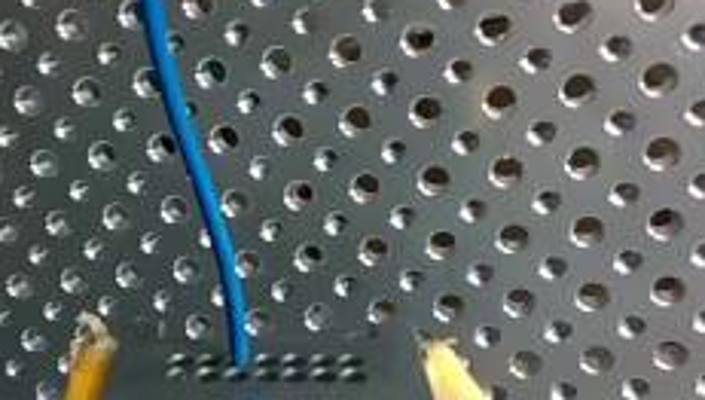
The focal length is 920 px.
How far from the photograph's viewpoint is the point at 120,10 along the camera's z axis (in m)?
0.268

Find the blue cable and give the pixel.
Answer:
(190, 138)

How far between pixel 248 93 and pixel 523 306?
104 mm

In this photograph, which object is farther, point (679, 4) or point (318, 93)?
point (318, 93)

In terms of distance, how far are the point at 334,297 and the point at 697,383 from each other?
0.108 meters

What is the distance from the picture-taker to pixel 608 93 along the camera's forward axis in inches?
10.20

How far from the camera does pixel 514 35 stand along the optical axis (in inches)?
10.14

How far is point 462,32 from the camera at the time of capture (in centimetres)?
25.9

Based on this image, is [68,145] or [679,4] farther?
[68,145]

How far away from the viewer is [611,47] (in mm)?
259

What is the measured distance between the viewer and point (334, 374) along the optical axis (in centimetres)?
11.4

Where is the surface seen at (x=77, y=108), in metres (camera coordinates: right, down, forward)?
(-0.084, -0.028, 0.278)

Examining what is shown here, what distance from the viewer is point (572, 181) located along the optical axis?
267 mm

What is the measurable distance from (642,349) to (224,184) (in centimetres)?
13.3

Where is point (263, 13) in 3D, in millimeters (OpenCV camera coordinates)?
(-25, -53, 263)

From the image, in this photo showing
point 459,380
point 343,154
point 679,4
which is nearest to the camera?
point 459,380

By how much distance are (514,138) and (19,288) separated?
0.168 m

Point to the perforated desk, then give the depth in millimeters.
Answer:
(590, 169), 268 millimeters

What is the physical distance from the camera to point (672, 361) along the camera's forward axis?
280mm
